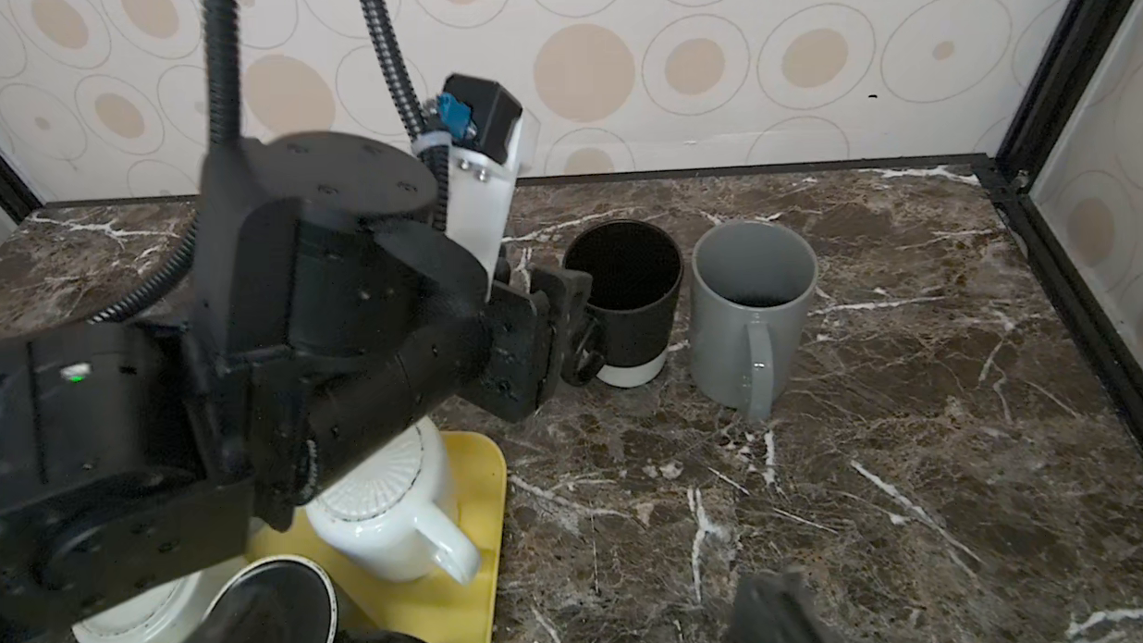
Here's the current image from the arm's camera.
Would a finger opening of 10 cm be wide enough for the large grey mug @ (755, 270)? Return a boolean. True
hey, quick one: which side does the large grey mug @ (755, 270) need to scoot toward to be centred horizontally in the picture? Left
